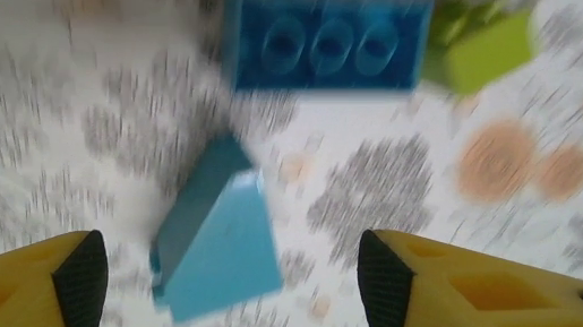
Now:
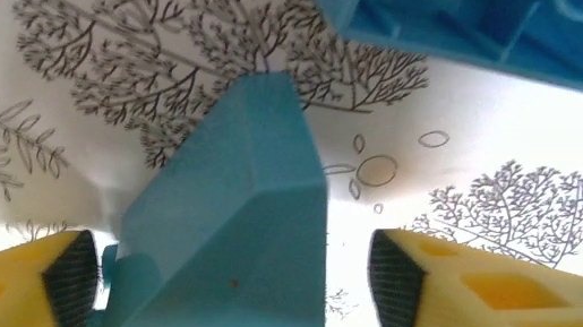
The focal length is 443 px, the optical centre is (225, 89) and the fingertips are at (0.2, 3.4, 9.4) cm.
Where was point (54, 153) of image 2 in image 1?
[109, 197]
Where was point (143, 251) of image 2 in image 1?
[173, 243]
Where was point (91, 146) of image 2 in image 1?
[128, 190]
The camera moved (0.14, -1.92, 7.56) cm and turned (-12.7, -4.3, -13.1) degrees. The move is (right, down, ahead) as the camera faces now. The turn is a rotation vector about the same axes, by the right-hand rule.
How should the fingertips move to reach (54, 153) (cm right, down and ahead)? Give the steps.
In image 1: (109, 197)
Lens distortion: small
Corrected for the turn = (109, 197) rotated by (12.7, 4.3, 13.1) degrees = (136, 73)
Parallax in x = 136 − 54 = 82 px
Pixels from centre = 136 − 225 = -89 px
Depth = (focal length × move right − pixels from centre × move ahead) / parallax = (443 × 0.14 − (-89) × 7.56) / 82 = (62.02 − (-672.84)) / 82 = 734.86 / 82 = 9.0 cm
Right of the camera = (x − centre x) × depth / focal length = (54 − 225) × 9.0 / 443 = -3.5 cm
Down from the camera = (y − centre y) × depth / focal length = (153 − 89) × 9.0 / 443 = 1.3 cm
From the fingertips = (right, down, depth) − fingertips = (-3.5, 1.3, 9.0) − (0.2, 3.4, 9.4) = (-3.7, -2.1, -0.4) cm
Between the fingers? no
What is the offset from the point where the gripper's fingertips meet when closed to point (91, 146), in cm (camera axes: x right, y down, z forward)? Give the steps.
In image 1: (128, 190)
Lens distortion: small
Corrected for the turn = (128, 190) rotated by (12.7, 4.3, 13.1) degrees = (155, 70)
Parallax in y = 70 − 146 = -76 px
Pixels from centre = 70 − 89 = -19 px
Depth = (focal length × move down − pixels from centre × move ahead) / parallax = (443 × (-1.92) − (-19) × 7.56) / (-76) = (-850.56 − (-143.64)) / (-76) = -706.92 / (-76) = 9.3 cm
Right of the camera = (x − centre x) × depth / focal length = (91 − 225) × 9.3 / 443 = -2.8 cm
Down from the camera = (y − centre y) × depth / focal length = (146 − 89) × 9.3 / 443 = 1.2 cm
From the fingertips = (right, down, depth) − fingertips = (-2.8, 1.2, 9.3) − (0.2, 3.4, 9.4) = (-3.0, -2.2, -0.1) cm
Between the fingers? no
